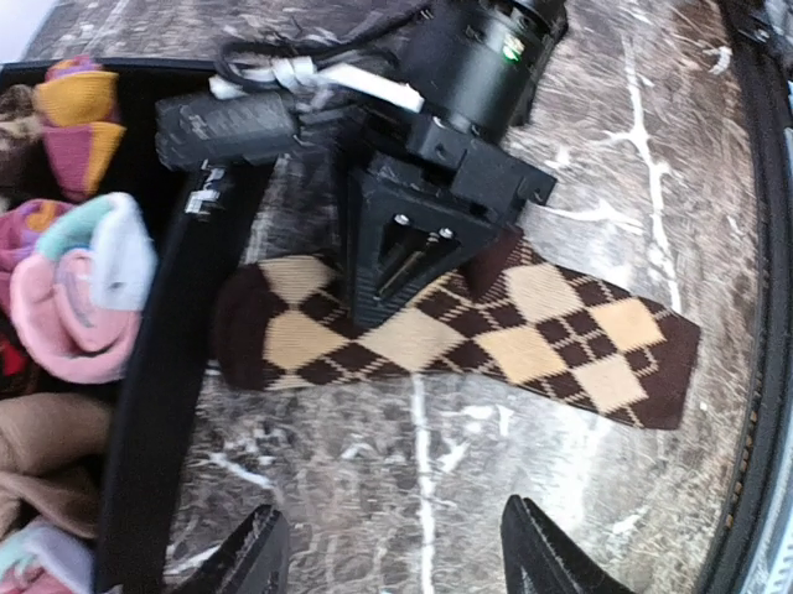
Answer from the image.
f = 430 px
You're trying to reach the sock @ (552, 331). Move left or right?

Right.

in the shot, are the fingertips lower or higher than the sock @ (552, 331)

Lower.

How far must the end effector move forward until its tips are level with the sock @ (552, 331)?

13.4 centimeters.

